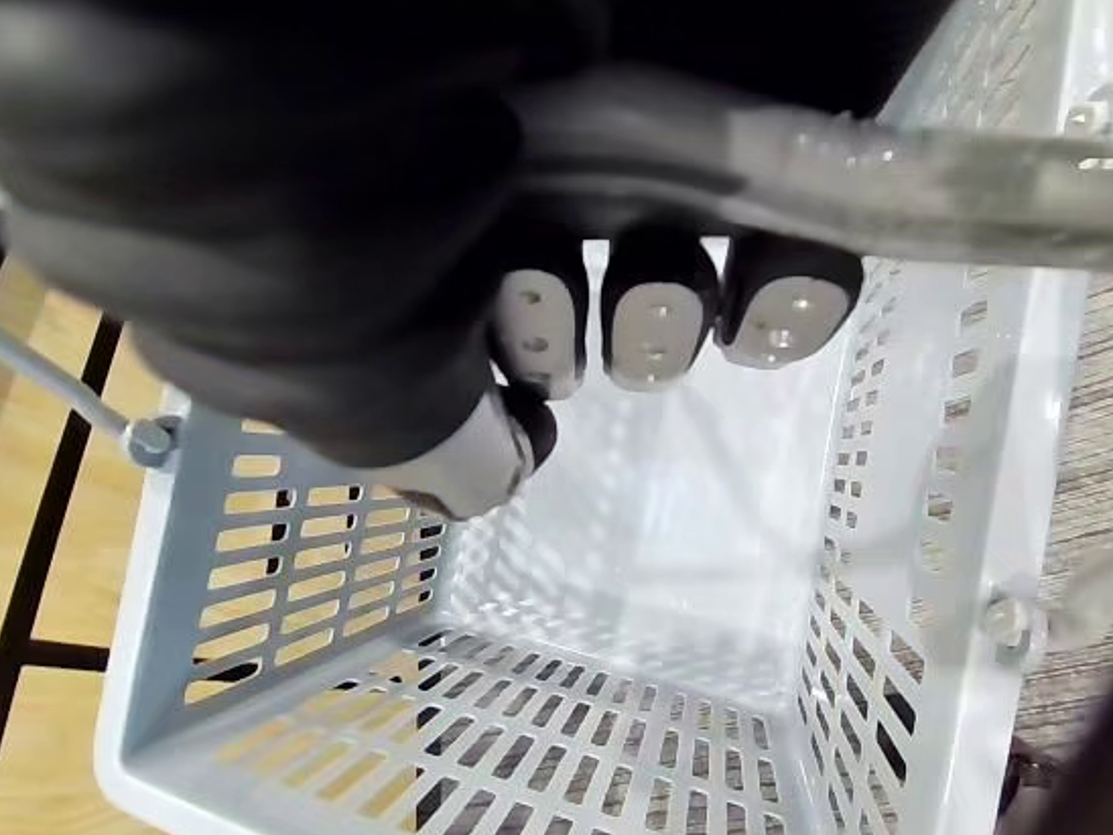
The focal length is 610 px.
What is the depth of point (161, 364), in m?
0.065
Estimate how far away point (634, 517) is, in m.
0.358
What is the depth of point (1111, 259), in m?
0.063
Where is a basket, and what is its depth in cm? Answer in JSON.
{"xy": [707, 655], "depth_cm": 32.8}
